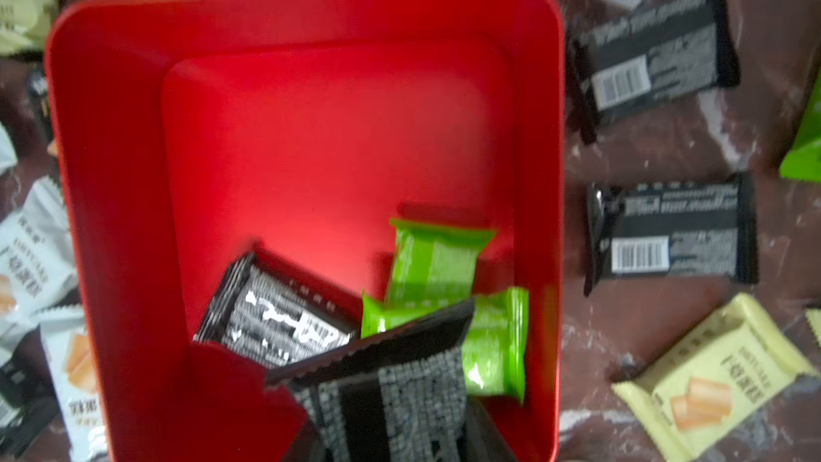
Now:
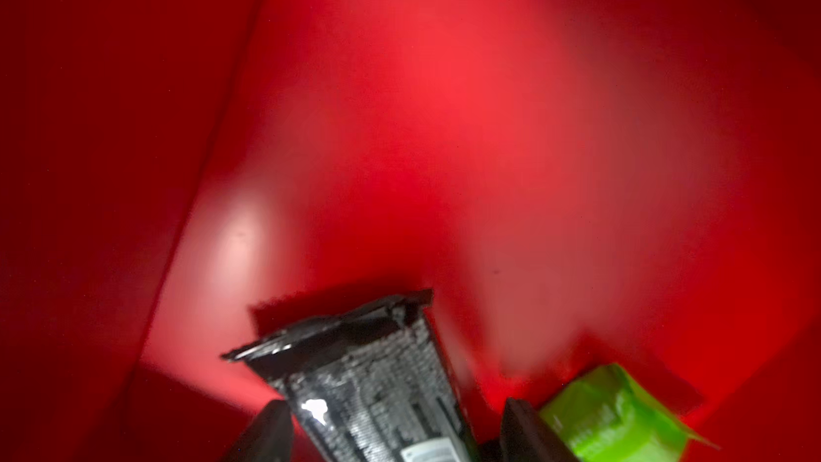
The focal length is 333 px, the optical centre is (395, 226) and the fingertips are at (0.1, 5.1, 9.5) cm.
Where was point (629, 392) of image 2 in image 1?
[402, 229]
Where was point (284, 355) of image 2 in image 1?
[220, 322]
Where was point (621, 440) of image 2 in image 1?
[412, 256]
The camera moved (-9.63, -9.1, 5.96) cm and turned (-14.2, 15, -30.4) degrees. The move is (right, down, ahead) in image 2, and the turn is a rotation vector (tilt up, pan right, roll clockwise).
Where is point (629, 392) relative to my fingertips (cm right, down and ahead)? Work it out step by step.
Same point in image 1: (402, 229)
Lens distortion: small
Corrected for the turn = (402, 229) rotated by (14.2, -15, 30.4) degrees = (336, 127)
Parallax in x = 336 - 629 = -293 px
Pixels from centre = 336 - 395 = -59 px
Depth = (focal length × move right - pixels from centre × move ahead) / parallax = (333 × (-9.63) - (-59) × 5.96) / (-293) = (-3206.79 - (-351.64)) / (-293) = -2855.15 / (-293) = 9.7 cm
Right of the camera ≈ 6.9 cm
Down from the camera ≈ 4.6 cm
From the fingertips = (right, down, depth) - fingertips = (6.9, 4.6, 9.7) - (0.1, 5.1, 9.5) = (6.8, -0.5, 0.2) cm
Between the fingers? no
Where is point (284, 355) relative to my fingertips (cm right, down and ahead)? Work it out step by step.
Same point in image 1: (220, 322)
Lens distortion: small
Corrected for the turn = (220, 322) rotated by (14.2, -15, 30.4) degrees = (84, 104)
Parallax in y = 104 - 355 = -251 px
Pixels from centre = 104 - 226 = -122 px
Depth = (focal length × move down - pixels from centre × move ahead) / parallax = (333 × (-9.1) - (-122) × 5.96) / (-251) = (-3030.3 - (-727.12)) / (-251) = -2303.18 / (-251) = 9.2 cm
Right of the camera ≈ -3.0 cm
Down from the camera ≈ 3.3 cm
From the fingertips = (right, down, depth) - fingertips = (-3.0, 3.3, 9.2) - (0.1, 5.1, 9.5) = (-3.1, -1.8, -0.3) cm
Between the fingers? maybe
